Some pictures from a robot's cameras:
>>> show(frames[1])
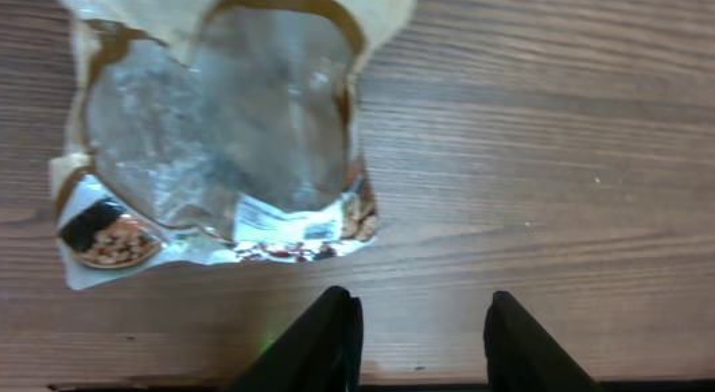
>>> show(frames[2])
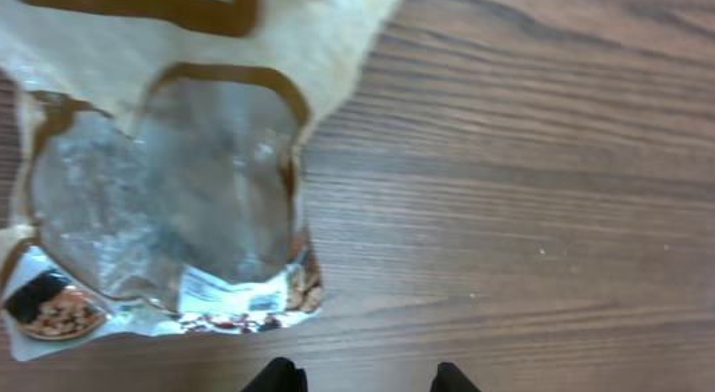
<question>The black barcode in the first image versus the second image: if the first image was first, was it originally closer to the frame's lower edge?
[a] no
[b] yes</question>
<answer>a</answer>
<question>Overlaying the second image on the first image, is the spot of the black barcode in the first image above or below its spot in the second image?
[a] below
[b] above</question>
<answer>b</answer>
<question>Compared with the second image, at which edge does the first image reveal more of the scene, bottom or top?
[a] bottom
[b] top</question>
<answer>a</answer>
